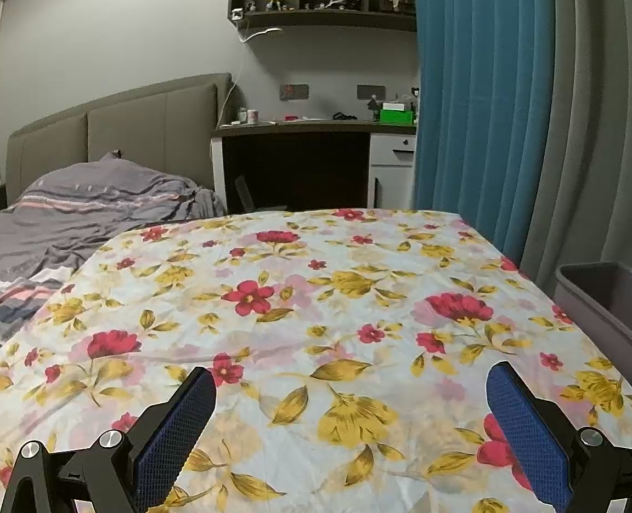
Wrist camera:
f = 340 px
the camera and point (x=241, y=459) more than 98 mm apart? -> Yep
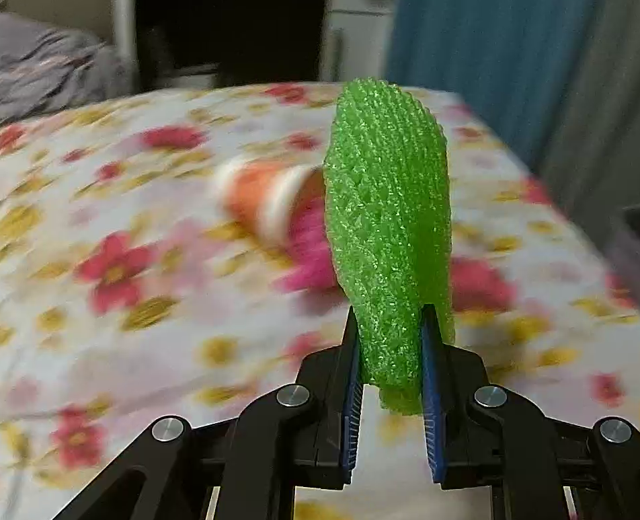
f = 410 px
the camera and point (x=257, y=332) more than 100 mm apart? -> Yep
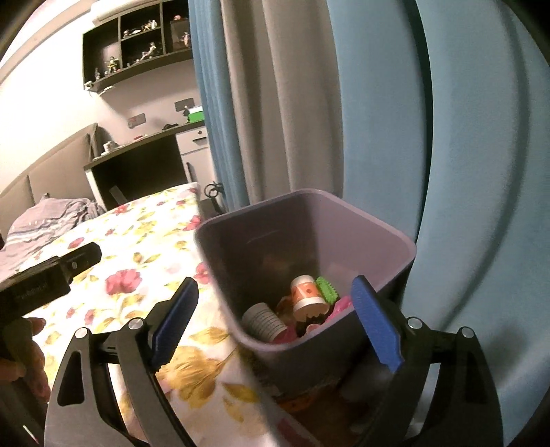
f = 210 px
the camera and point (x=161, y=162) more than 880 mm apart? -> Yep
